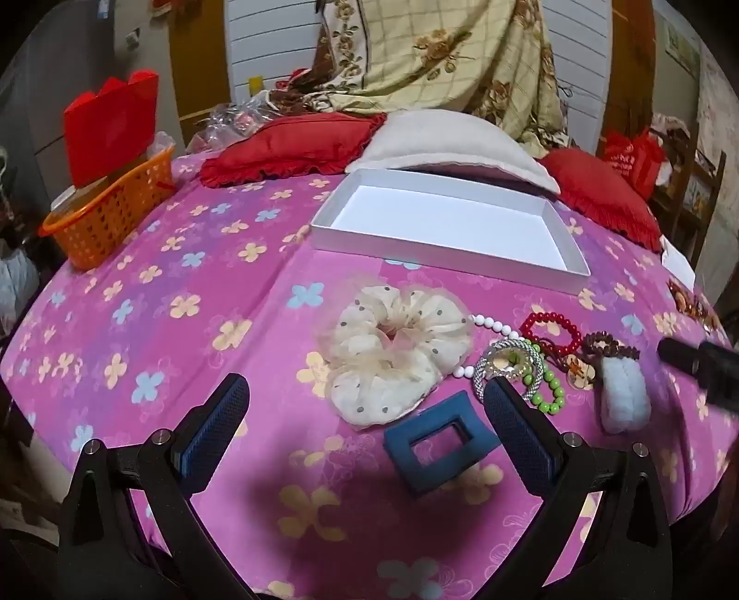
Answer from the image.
Query: How far away does point (435, 375) sit from the point where this was shot (centimetres)? Round it. Reply in plain English.
Result: Depth: 19 centimetres.
Query: Between point (354, 441) and point (373, 521), which is nearer the lens? Reply in plain English.
Result: point (373, 521)
Query: Let me know the depth of point (269, 211). [centimetres] Round it. Reply in plain English.
Result: 42 centimetres.
Query: 50 centimetres: is point (232, 319) farther than that from the camera?
Result: no
Query: In terms of distance from the camera, does point (245, 269) exceed point (221, 510)?
Result: yes
